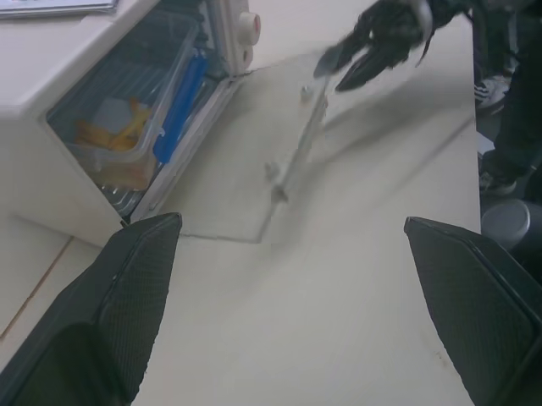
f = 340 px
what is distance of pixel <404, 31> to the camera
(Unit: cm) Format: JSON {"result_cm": 31.2}
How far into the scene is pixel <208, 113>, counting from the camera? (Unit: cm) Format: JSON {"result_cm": 36.2}
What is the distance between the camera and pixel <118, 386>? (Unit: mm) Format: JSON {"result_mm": 63}
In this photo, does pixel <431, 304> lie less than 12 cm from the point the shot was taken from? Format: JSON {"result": true}
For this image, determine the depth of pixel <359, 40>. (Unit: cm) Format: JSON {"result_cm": 33.9}
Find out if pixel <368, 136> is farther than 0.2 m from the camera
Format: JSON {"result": true}
